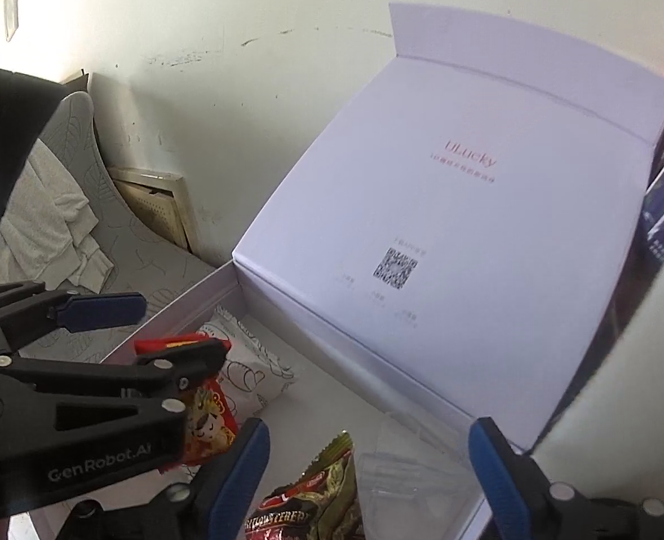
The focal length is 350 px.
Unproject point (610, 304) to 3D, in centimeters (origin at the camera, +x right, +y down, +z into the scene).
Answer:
(14.8, 1.2, 14.1)

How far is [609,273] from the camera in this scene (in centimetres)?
14.3

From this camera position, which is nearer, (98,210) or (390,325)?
(390,325)

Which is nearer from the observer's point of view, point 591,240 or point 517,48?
point 591,240

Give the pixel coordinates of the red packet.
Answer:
[208,418]

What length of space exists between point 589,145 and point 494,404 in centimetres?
17.9

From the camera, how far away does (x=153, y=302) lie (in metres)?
0.68

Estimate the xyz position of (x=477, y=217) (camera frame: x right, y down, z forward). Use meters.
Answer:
(0.081, -0.032, 0.184)

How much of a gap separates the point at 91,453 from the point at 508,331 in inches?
7.03

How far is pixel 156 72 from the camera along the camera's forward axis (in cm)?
54.5

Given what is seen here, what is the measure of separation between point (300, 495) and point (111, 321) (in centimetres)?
13.5

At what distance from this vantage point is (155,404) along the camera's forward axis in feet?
0.29

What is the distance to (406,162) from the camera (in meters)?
0.21

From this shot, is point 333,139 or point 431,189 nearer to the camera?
point 431,189

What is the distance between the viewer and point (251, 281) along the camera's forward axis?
9.37 inches

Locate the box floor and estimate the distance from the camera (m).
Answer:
(320, 409), 0.213 m

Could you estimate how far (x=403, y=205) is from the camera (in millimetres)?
204

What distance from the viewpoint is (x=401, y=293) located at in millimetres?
185

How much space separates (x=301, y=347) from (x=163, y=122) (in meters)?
0.64
